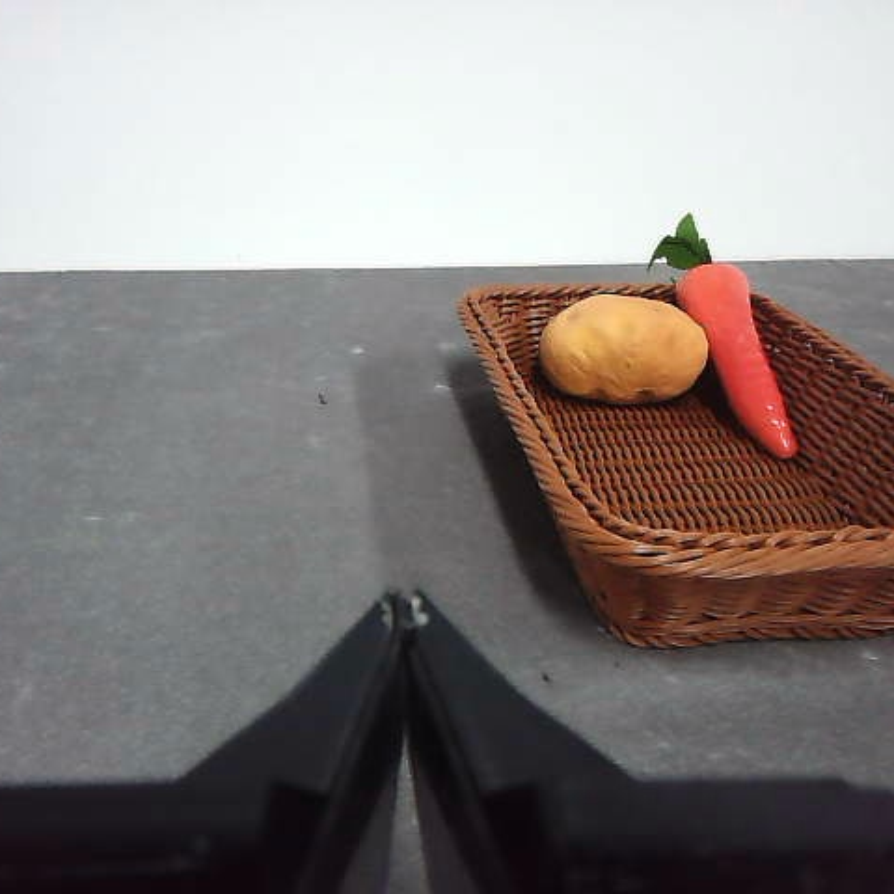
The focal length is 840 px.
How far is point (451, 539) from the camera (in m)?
0.388
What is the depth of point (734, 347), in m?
0.471
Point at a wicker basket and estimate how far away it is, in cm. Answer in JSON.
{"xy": [701, 539], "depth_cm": 27.8}
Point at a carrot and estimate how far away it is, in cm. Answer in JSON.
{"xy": [714, 289], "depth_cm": 49.7}
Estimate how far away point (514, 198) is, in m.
0.767
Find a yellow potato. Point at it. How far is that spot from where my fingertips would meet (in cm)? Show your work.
Where the fingertips would meet: at (402, 619), depth: about 13.3 cm
Yellow potato: at (619, 349), depth: about 46.3 cm
Ahead = object depth - fingertip depth = 46.3 - 13.3 = 33.0 cm
Right of the fingertips: about 11.8 cm
Down from the fingertips: about -8.1 cm
Distance = sqrt(ahead^2 + right^2 + down^2) = sqrt(33.0^2 + 11.8^2 + (-8.1)^2) = 36.0 cm
